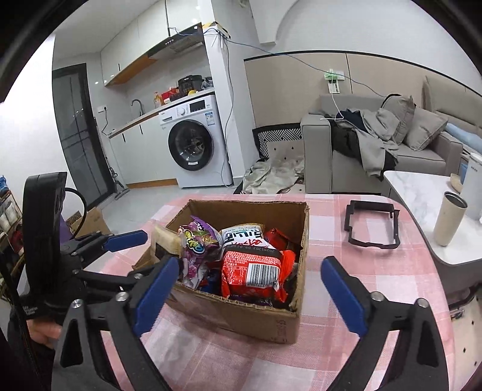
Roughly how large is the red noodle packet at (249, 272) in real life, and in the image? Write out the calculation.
Physical size ≈ 6.5 cm
Endpoints: (221, 270), (288, 275)
Size in pixels = √((288 - 221)² + (275 - 270)²) = 67 px
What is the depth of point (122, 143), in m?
2.090
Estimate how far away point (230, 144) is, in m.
1.730
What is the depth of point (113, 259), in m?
0.382
